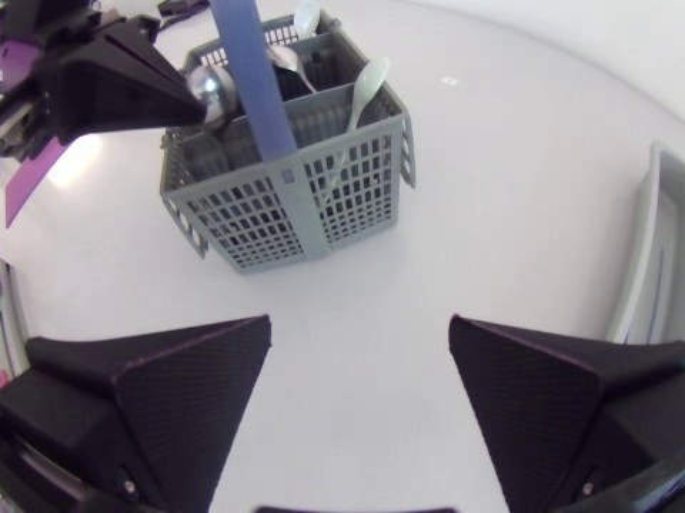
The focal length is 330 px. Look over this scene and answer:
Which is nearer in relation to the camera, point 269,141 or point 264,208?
point 269,141

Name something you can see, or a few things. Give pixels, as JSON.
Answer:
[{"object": "upright spoon", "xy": [213, 87]}]

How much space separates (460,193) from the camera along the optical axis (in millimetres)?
278

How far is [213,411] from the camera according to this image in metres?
0.073

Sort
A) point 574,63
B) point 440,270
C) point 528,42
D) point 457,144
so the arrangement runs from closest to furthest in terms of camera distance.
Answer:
point 440,270 < point 457,144 < point 574,63 < point 528,42

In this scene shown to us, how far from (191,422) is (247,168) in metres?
0.134

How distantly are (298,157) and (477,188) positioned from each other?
0.615 feet

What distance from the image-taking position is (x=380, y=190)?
22.0cm

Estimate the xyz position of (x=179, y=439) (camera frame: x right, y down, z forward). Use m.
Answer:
(-0.037, 0.041, 0.057)

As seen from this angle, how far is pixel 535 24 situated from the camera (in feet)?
1.315

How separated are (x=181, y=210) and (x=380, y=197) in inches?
5.26

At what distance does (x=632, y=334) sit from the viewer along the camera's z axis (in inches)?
7.44

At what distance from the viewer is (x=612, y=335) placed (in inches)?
6.51

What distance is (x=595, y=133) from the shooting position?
29.7 cm

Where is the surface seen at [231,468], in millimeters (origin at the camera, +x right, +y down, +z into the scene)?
(-85, 159, 196)

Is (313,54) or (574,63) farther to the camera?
(574,63)

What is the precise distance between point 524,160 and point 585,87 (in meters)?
0.246

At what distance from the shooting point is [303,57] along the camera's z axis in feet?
0.842
